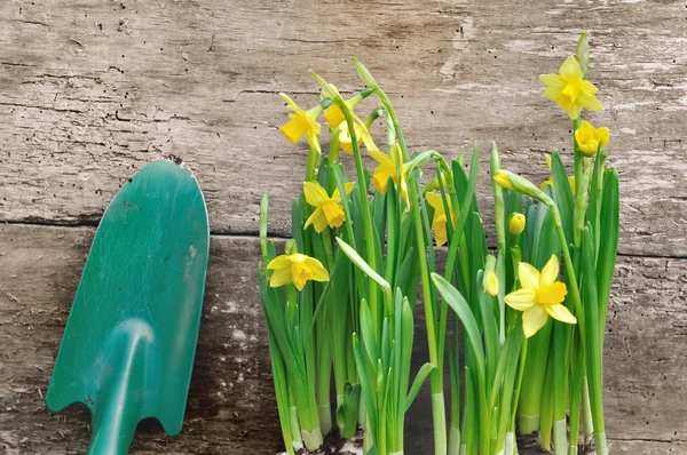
Query: How much length does the flower bud at (490, 277) have?
Result: That's around 22 mm.
Query: Let me know whether the flower bud at (490, 277) exceeds 20 mm in width.
Result: No
Query: Of the teal metal shovel and the flower bud at (490, 277), which sits deeper in the scene?
Result: I'd go with the teal metal shovel.
Query: How wide does the hand have to open to take the green leaf at (608, 245)?
Result: It measures about 11 mm.
Query: What depth would a depth sensor at the camera report for the green leaf at (608, 245)?
Result: 572 mm or so.
